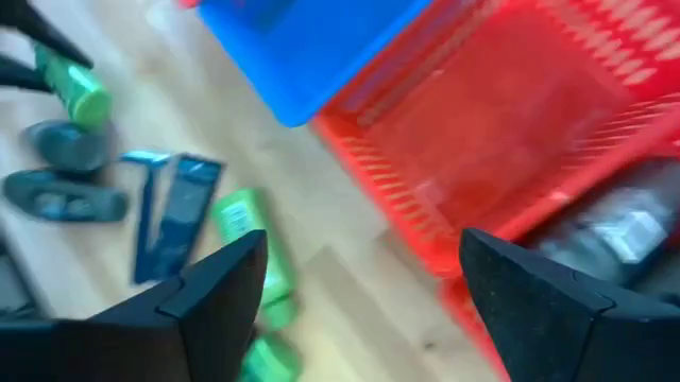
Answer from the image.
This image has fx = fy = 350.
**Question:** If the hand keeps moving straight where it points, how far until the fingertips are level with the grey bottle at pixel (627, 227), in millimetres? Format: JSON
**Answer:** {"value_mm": 49}

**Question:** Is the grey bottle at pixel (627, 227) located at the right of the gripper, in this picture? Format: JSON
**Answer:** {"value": true}

